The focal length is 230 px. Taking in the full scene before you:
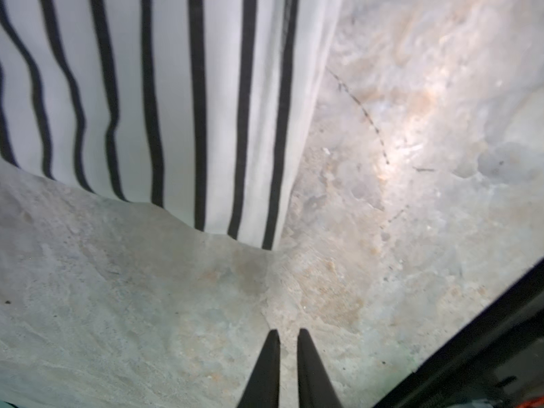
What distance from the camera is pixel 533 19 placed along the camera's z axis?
68 millimetres

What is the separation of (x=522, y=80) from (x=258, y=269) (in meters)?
0.140

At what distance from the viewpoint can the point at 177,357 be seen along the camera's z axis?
0.199m

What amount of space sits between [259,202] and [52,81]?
10.1cm

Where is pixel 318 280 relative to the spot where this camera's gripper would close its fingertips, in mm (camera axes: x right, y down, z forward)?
(20, -8, 40)

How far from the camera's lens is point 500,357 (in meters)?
0.129

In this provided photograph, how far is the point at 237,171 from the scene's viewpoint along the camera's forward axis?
0.363 feet

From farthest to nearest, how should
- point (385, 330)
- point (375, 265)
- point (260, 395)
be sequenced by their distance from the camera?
point (385, 330), point (375, 265), point (260, 395)

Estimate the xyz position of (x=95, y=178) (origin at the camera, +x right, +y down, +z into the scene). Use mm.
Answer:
(-91, -12, 126)

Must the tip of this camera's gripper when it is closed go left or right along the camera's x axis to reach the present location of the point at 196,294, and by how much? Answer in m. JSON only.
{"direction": "left", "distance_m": 0.058}

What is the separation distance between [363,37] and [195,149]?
80 mm

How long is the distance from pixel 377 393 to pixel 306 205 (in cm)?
17.9

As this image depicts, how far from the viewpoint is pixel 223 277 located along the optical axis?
145mm

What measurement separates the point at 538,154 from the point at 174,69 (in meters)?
0.150

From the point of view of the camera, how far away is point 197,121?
0.338 ft

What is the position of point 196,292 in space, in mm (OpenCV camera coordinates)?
(-49, 55, 155)

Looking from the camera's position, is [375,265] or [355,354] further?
[355,354]

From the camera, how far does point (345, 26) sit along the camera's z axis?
3.09 inches

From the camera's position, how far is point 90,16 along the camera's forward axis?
0.092 meters

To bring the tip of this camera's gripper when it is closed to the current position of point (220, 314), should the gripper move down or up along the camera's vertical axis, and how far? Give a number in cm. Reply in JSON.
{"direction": "down", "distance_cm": 2.2}

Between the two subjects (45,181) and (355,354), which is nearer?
(45,181)

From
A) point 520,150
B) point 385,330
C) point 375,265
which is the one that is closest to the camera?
point 520,150

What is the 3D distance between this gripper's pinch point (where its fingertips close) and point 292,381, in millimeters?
135

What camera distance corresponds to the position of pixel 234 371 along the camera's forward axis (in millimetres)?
198

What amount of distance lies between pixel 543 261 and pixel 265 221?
141mm

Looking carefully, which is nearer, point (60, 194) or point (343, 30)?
point (343, 30)

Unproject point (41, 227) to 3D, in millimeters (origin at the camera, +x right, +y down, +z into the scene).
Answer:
(-139, 13, 149)
